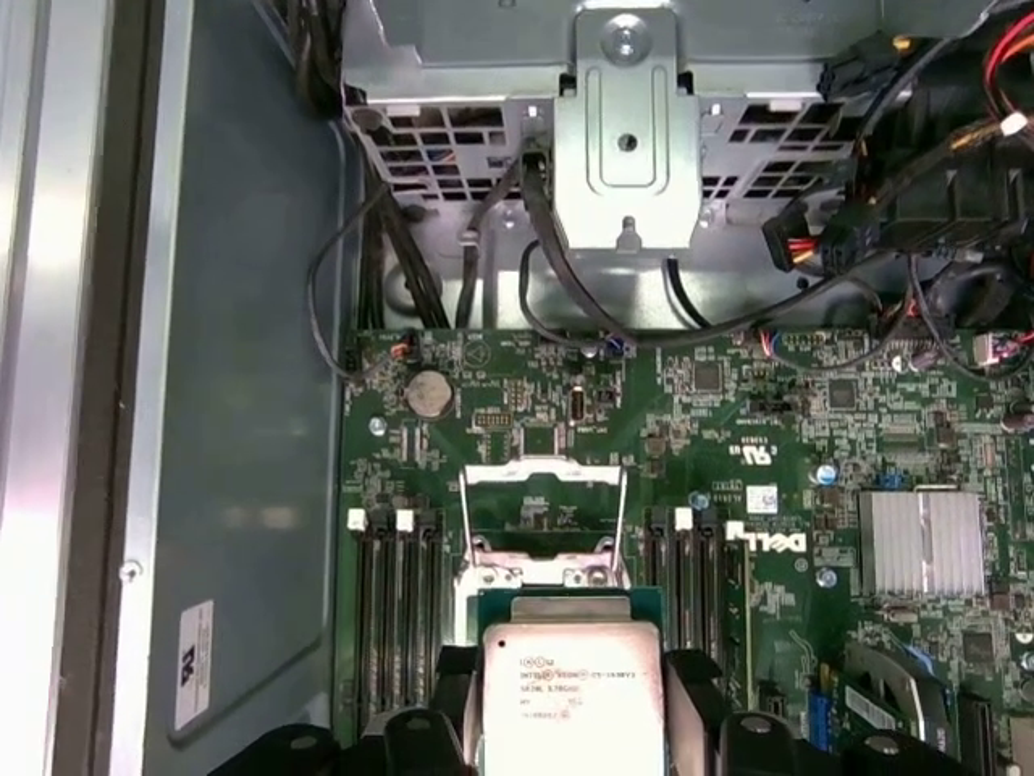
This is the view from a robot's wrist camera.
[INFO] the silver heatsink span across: 4.7 centimeters.
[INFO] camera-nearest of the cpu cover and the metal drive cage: The metal drive cage.
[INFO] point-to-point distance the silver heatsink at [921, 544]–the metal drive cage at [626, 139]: 20.2 centimeters.
